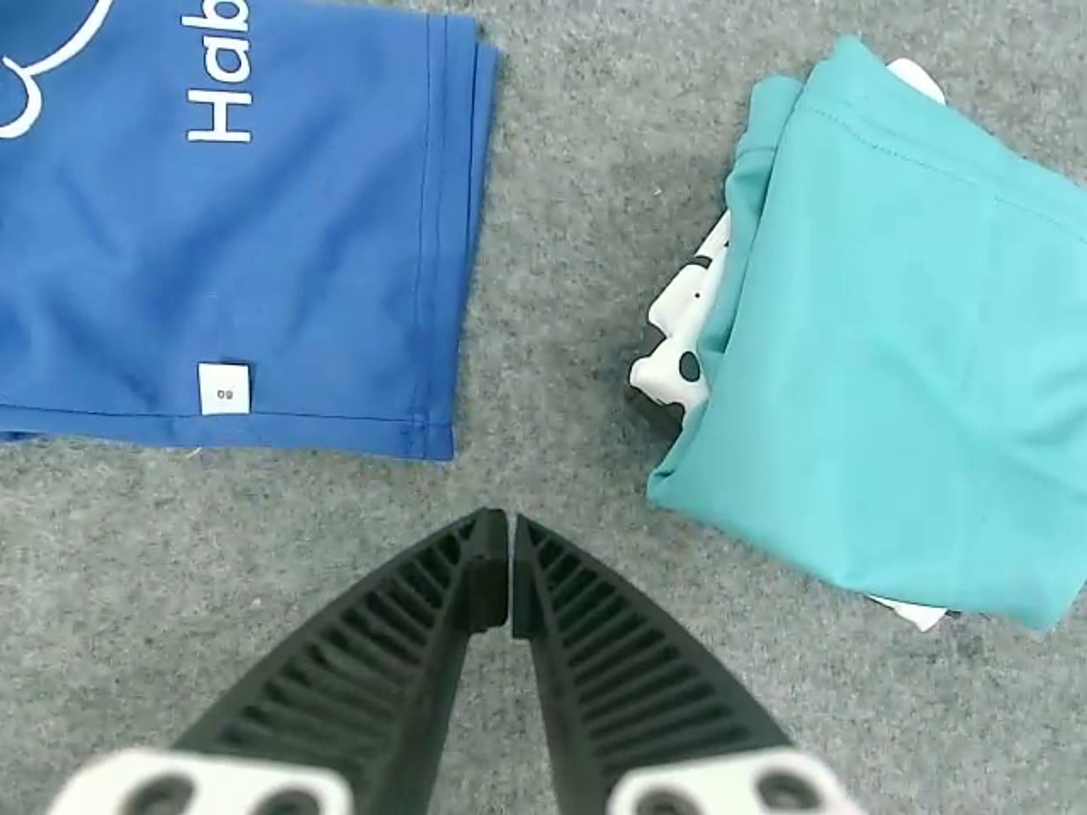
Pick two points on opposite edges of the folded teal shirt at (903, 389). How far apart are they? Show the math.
Real size ≈ 16.2 cm
Edge pixels: (852, 590), (972, 123)
Size in pixels = sqrt((972 - 852)^2 + (590 - 123)^2) = 482 px
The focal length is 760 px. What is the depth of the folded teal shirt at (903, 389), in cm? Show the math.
Depth = focal length * real size / size in pixels = 760 * 16.2 / 482 = 25.5 cm
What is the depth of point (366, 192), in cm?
25.6
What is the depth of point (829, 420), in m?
0.246
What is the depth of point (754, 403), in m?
0.240
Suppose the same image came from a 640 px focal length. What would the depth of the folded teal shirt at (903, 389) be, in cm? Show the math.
Depth = focal length * real size / size in pixels = 640 * 16.2 / 482 = 21.5 cm
